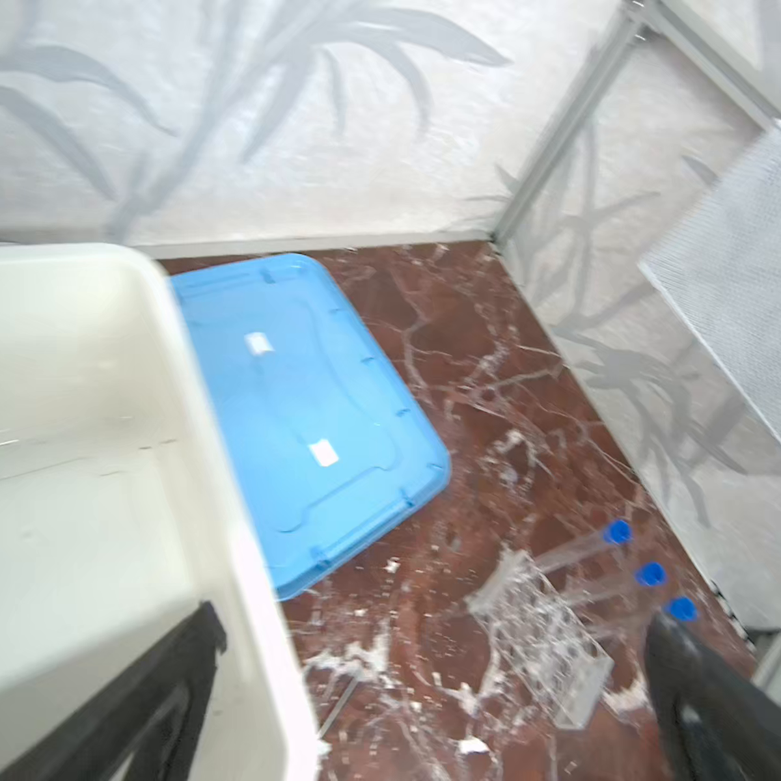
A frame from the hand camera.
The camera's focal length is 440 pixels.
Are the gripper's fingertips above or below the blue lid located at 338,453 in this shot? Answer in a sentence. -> The gripper's fingertips appear below the blue lid located at 338,453 in the shot.
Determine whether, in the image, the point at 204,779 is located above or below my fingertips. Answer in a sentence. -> In the image, the point at 204,779 is below the fingertips.
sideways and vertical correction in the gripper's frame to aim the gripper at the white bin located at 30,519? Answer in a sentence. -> The gripper should go 0.300 m to the left and 0.144 m down.
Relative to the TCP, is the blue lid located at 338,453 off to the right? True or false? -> False
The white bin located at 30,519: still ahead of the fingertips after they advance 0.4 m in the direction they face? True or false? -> False
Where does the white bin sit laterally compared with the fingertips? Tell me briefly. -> 0.300 m to the left.
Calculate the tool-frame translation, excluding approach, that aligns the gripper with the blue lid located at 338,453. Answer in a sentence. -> In the tool frame, pointing the fingers straight at the blue lid located at 338,453 calls for a shift of 0.091 m to the left and 0.178 m down.
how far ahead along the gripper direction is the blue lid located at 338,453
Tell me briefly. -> About 0.326 m along the axis.
